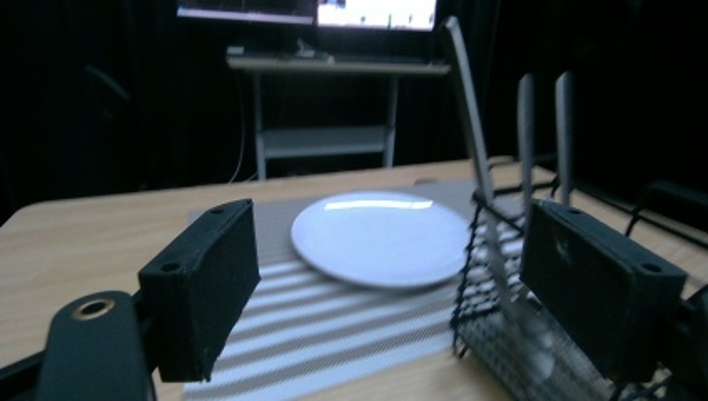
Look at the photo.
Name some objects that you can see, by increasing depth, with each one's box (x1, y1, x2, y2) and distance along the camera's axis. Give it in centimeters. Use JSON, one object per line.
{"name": "striped gray placemat", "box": [185, 180, 474, 399], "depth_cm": 28.5}
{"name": "white plate", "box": [291, 190, 469, 287], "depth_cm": 41.3}
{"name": "gray desk", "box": [227, 53, 449, 180], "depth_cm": 186.0}

